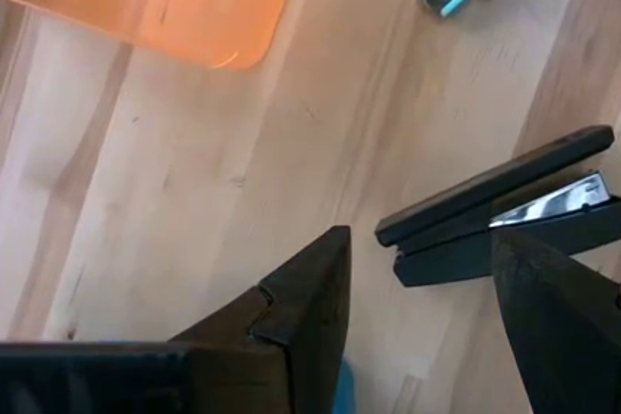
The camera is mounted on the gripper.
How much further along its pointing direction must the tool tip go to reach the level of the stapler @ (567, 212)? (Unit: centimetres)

11.1

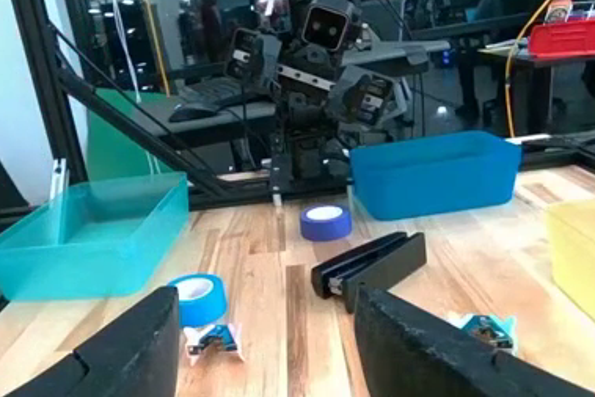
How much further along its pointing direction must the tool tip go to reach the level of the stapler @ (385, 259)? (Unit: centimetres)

33.3

